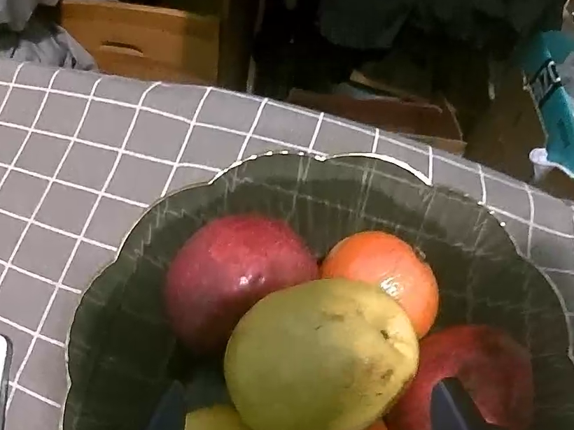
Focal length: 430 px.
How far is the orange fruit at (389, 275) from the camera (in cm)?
20.4
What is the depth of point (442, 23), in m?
0.480
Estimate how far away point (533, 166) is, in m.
0.433
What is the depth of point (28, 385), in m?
0.192
